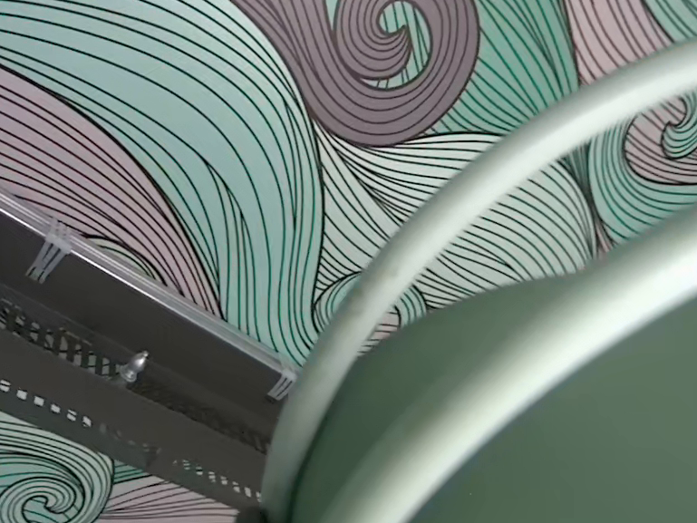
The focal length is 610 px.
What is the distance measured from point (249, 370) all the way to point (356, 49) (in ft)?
1.052

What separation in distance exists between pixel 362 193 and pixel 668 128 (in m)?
0.345

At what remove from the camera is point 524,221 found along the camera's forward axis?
2.285ft

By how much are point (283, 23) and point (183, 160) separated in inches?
5.74

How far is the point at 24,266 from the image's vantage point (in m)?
0.498

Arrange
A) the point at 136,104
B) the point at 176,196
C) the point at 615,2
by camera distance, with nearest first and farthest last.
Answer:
the point at 136,104
the point at 176,196
the point at 615,2

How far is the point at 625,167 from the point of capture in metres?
0.701

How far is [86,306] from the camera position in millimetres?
539

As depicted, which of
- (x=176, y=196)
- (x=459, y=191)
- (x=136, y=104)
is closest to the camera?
(x=459, y=191)

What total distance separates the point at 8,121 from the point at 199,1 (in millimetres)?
185

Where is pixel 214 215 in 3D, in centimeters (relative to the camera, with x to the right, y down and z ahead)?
(-13.2, -4.3, 57.6)

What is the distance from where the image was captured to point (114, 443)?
1.538ft

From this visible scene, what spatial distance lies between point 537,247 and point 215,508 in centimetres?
49.8

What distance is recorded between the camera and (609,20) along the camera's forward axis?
0.601 m

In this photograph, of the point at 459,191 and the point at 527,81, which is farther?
the point at 527,81

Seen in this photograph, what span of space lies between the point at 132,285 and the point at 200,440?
0.484ft

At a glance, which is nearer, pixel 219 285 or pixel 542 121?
pixel 542 121

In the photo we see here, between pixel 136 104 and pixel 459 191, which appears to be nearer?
pixel 459 191

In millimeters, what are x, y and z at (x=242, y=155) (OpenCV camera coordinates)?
(-101, -93, 552)

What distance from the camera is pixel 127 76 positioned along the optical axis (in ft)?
1.578

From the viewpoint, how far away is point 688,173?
2.403 ft

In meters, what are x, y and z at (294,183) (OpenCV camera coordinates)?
(-0.056, -0.072, 0.584)

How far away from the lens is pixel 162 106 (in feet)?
1.655
